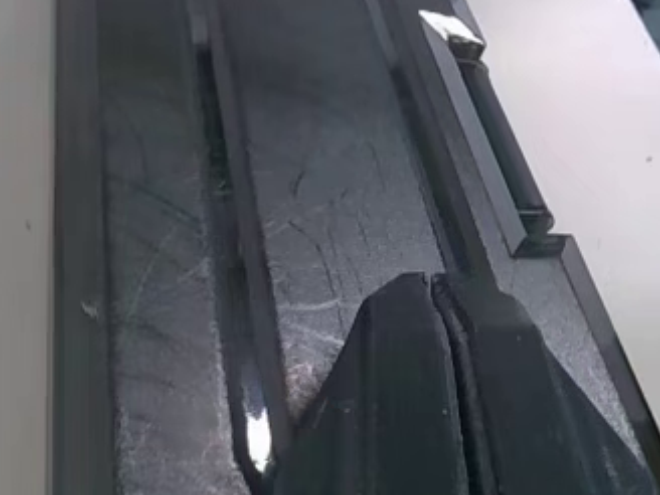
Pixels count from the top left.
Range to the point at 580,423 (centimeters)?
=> Approx. 6.6 centimeters
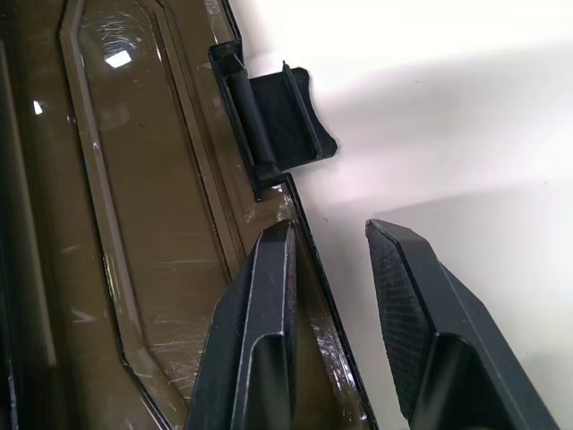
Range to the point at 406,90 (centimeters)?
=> Approx. 12.3 centimeters
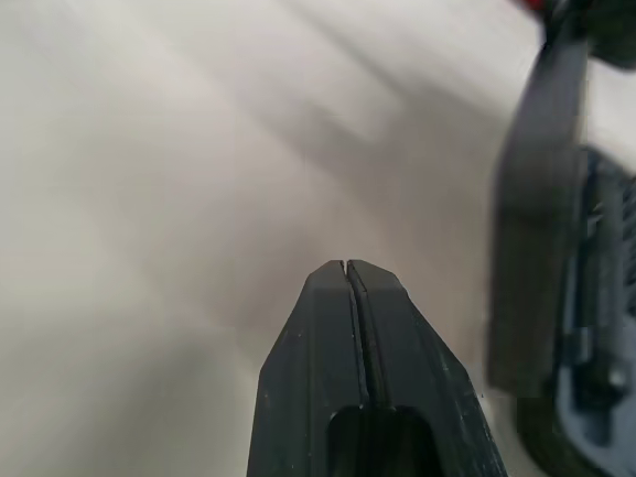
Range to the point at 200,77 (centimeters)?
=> Approx. 15.9 centimeters
